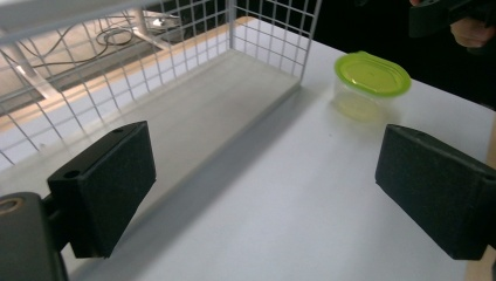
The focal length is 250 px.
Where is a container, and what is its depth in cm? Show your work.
Position in the image: (372, 80)
Endpoints: (356, 119), (378, 58)
Apparent size = sqrt((378 - 356)^2 + (119 - 58)^2) = 65 px
True size ≈ 9.9 cm
Distance = focal length * true size / apparent size = 250 * 9.9 / 65 = 38.1 cm
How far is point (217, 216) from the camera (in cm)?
26.0
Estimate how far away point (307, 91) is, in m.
0.42
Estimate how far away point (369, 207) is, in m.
0.28
